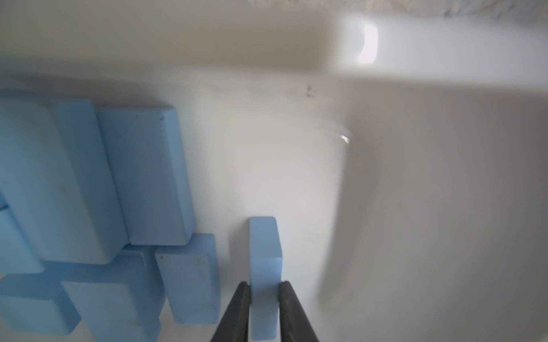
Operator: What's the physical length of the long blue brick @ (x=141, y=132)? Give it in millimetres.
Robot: About 60 millimetres
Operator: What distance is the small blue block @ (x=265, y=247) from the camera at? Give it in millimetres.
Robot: About 87 millimetres
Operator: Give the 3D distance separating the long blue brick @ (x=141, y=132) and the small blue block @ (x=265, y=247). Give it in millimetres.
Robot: About 68 millimetres
